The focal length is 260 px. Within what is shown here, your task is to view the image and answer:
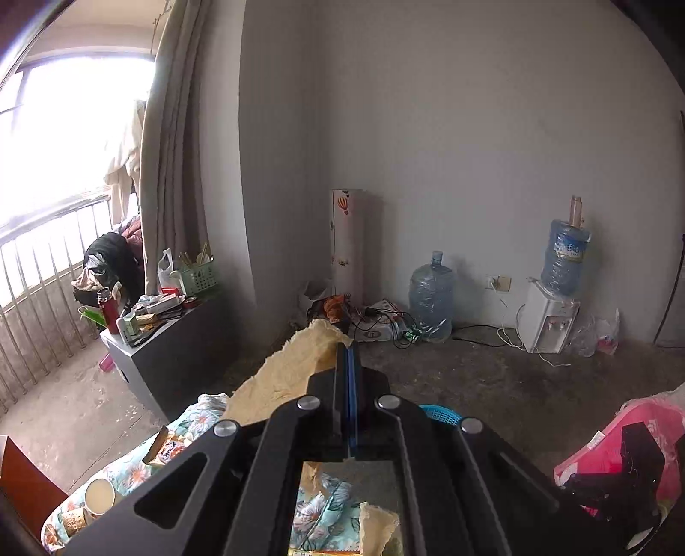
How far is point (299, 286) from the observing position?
164.7 cm

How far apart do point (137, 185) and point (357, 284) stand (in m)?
1.706

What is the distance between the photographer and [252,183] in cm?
110.0

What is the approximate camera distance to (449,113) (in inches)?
44.34

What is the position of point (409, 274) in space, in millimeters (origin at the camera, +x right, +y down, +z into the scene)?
(414, -76, 1584)

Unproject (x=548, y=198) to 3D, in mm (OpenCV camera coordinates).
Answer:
(1183, -511, 1104)

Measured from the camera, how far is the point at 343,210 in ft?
4.369

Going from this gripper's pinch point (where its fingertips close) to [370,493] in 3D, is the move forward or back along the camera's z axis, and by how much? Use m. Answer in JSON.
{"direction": "forward", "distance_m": 0.533}

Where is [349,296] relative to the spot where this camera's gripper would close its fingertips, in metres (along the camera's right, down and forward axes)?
(0.044, 0.017, 1.387)

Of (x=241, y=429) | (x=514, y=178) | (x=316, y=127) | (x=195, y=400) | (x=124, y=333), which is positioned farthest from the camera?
(x=316, y=127)

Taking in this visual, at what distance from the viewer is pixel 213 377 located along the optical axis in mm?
1116

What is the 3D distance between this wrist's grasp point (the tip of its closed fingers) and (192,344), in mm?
1096

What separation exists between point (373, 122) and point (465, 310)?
127.1 cm

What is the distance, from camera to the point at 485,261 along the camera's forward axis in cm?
139.9

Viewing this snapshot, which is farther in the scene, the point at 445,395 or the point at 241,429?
the point at 445,395

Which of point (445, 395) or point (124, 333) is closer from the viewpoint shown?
point (124, 333)

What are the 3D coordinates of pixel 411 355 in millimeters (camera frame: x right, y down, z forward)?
(364, 362, 1331)

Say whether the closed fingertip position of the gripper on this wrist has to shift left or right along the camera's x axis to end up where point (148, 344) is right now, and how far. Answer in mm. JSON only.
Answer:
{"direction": "left", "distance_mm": 714}

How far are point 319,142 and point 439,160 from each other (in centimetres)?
71.7

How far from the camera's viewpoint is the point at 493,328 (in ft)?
4.928

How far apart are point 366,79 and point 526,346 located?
184.5 cm

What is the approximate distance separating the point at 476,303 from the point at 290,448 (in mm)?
1687

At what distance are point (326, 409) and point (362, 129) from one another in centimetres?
156.6

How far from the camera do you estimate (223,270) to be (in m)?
1.275

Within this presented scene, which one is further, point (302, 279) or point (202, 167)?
point (302, 279)

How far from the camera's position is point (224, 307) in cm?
119.8

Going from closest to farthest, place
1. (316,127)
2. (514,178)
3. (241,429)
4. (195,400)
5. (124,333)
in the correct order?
1. (241,429)
2. (124,333)
3. (195,400)
4. (514,178)
5. (316,127)
